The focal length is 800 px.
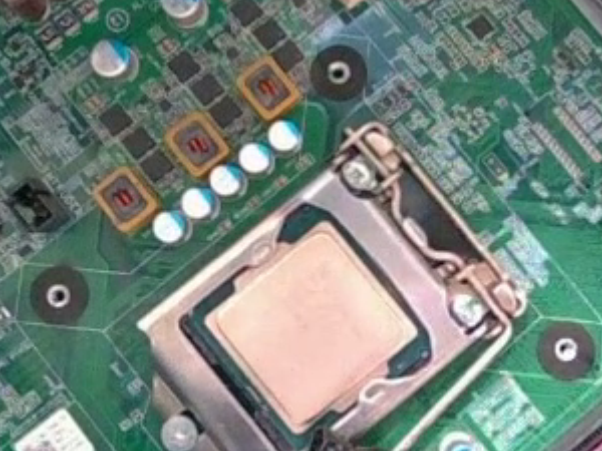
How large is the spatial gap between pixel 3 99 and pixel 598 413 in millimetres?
144

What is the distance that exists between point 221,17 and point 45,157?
49 millimetres

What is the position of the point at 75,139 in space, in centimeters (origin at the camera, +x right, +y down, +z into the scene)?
(-4.9, -1.9, 17.0)

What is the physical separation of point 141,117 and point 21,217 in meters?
0.032

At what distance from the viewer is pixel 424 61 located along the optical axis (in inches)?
6.74

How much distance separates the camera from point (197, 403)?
16.5cm

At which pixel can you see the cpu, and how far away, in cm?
[310, 319], 16.3 cm

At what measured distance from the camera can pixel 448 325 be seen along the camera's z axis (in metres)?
0.166

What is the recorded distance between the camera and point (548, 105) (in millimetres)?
171

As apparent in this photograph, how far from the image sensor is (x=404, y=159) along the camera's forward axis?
168mm

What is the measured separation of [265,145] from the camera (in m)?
0.166

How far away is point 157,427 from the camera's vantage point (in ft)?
0.553

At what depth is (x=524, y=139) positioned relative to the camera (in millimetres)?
171

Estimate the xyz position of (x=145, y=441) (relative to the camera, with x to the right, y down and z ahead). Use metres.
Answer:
(-0.032, 0.045, 0.168)

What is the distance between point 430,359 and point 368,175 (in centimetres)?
4.0
